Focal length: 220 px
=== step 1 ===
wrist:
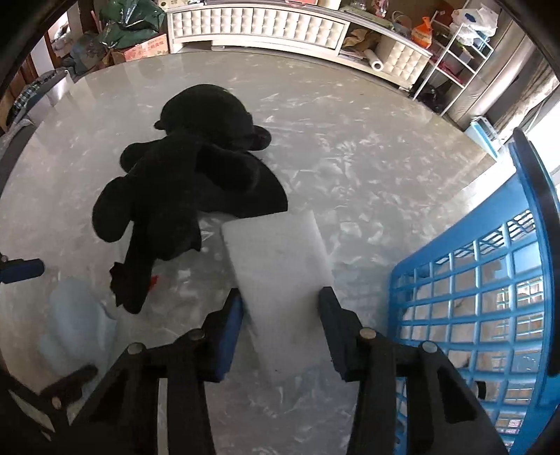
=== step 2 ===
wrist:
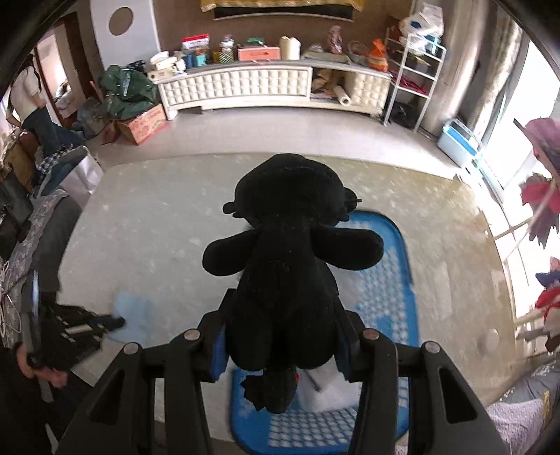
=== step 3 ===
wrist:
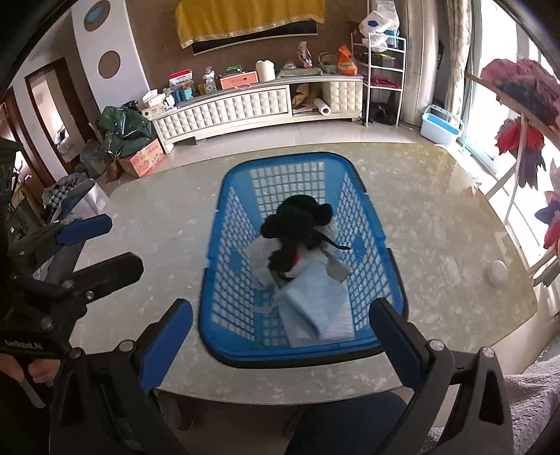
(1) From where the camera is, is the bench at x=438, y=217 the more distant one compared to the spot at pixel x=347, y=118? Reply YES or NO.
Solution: NO.
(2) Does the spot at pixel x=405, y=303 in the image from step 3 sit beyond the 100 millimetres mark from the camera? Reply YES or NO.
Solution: YES.
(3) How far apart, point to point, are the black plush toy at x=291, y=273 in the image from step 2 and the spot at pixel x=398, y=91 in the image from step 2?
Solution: 2019 millimetres.
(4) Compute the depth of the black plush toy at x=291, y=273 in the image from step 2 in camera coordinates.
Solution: 87 millimetres.
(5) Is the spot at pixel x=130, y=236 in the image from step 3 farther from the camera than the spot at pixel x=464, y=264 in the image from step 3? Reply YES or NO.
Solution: YES.
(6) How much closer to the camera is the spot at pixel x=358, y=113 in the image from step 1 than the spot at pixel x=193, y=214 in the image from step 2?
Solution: 185 millimetres.
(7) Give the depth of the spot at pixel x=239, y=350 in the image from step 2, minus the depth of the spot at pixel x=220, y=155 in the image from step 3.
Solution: -1350 millimetres.
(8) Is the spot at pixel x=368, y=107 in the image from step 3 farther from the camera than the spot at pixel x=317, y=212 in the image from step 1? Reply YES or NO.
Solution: YES.
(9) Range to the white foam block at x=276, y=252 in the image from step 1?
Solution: 125 millimetres.
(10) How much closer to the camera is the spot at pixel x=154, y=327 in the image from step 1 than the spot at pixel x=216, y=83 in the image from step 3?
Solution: 1132 millimetres.
